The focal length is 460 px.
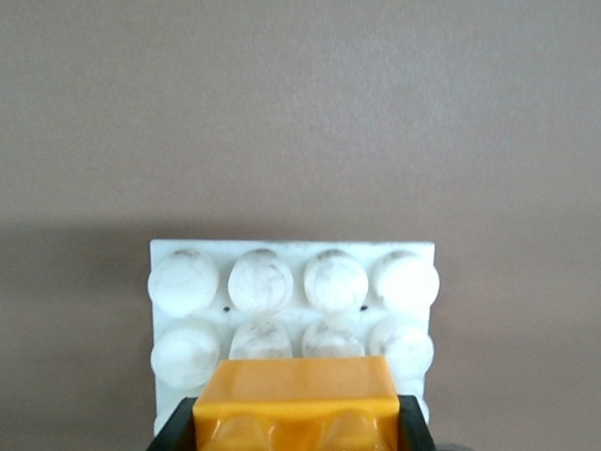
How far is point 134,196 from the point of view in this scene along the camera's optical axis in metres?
0.202

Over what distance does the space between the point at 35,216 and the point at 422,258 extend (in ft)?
0.545

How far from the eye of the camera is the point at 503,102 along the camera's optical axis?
0.206m

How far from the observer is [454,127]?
0.678ft

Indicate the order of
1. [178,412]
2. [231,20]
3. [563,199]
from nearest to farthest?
[178,412] < [231,20] < [563,199]

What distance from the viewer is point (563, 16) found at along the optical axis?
203 millimetres

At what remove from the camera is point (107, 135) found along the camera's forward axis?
19.7 cm

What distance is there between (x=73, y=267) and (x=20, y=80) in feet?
0.257

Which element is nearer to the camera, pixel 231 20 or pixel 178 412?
pixel 178 412

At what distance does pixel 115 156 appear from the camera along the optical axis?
0.199 meters

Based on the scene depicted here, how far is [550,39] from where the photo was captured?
204 millimetres

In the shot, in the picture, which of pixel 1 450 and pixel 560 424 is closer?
pixel 1 450

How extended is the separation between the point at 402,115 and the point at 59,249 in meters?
0.159

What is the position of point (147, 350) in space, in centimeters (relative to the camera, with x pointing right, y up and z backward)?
(-6.9, -5.7, -21.2)

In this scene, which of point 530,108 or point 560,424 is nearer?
point 530,108

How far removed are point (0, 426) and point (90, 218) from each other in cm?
10.4

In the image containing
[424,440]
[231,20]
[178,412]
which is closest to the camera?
[424,440]

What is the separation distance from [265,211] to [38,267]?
0.100 meters

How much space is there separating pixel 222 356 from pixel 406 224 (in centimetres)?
10.2

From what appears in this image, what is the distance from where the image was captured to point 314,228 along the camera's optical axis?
8.26 inches

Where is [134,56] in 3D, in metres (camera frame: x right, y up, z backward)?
(-0.067, 0.069, -0.194)

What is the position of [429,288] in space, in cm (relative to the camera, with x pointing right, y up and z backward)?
(5.6, -2.7, -19.4)

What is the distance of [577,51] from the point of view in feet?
0.674
